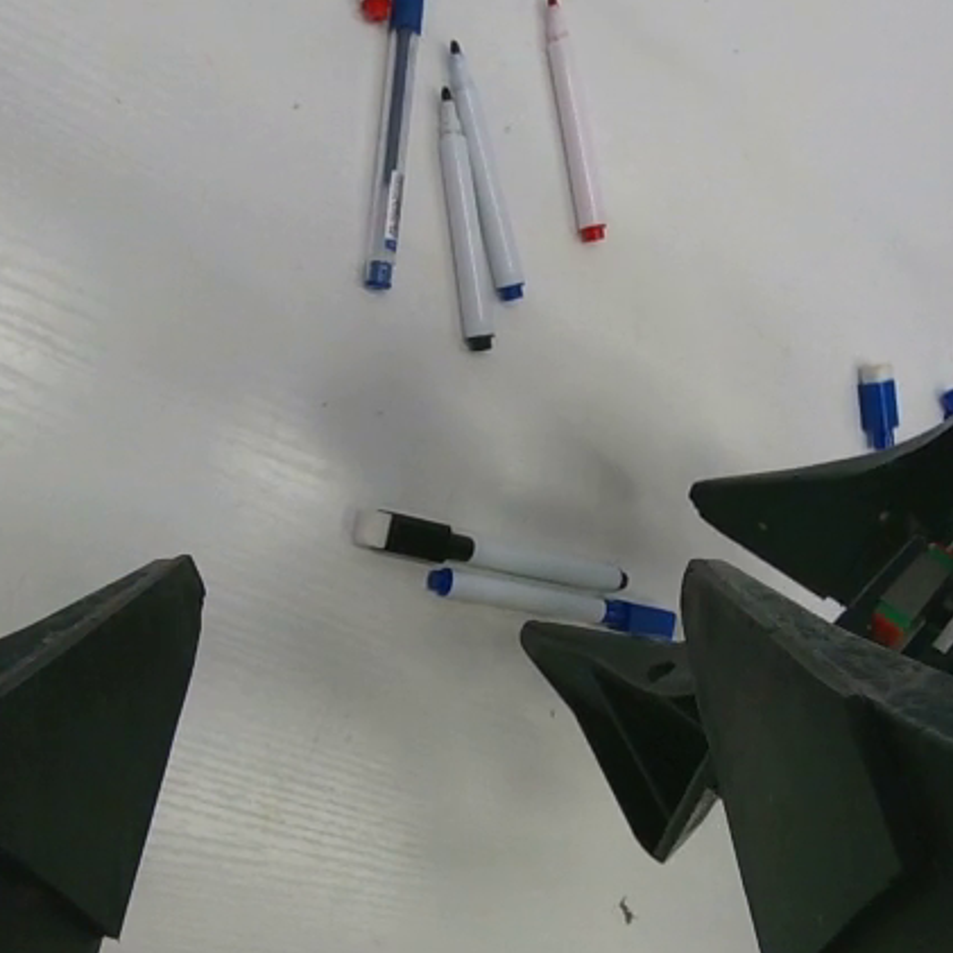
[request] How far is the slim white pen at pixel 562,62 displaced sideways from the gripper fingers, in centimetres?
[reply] Best guess: 3.8 cm to the right.
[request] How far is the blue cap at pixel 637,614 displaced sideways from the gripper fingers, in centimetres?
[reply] Best guess: 6.7 cm to the right.
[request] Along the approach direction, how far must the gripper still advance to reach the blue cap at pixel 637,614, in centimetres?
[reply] Approximately 9.0 cm.
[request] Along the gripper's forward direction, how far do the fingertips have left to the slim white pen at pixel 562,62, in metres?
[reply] About 0.233 m, forward only.
